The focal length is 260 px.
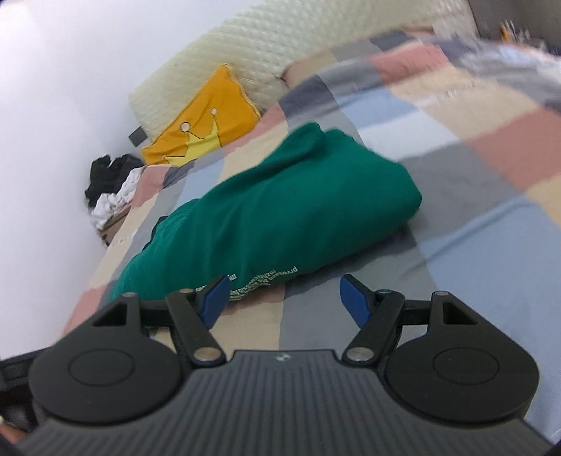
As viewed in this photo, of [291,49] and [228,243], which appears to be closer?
[228,243]

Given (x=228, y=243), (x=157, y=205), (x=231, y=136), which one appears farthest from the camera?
(x=231, y=136)

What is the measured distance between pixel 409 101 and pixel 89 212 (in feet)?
5.283

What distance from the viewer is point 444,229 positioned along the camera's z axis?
9.60 inches

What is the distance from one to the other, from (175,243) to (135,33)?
137.4cm

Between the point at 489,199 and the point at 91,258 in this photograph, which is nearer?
the point at 489,199

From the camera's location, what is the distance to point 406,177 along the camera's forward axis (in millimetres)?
236

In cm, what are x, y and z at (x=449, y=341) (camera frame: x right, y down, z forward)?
(4.4, 3.4, 5.4)

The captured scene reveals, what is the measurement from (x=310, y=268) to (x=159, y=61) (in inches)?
52.84

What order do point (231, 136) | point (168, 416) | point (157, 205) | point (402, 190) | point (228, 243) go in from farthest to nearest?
point (231, 136), point (157, 205), point (228, 243), point (402, 190), point (168, 416)

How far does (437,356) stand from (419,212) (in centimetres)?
26.3

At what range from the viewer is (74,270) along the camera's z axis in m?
1.005

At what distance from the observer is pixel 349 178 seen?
0.248 m

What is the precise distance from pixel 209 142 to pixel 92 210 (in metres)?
0.869

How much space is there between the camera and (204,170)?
82.7cm

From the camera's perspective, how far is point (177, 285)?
0.274 metres

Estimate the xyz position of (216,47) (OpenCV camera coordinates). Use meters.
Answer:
(-0.315, -0.766, 0.957)

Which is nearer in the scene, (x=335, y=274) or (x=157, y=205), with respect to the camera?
(x=335, y=274)

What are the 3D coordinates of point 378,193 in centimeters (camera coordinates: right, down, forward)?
(8.8, -2.3, 23.5)

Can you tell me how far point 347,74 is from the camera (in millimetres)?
701

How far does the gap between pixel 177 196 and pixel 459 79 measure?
2.953ft

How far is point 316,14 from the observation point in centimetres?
85.8

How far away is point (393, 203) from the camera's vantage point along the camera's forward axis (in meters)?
0.229
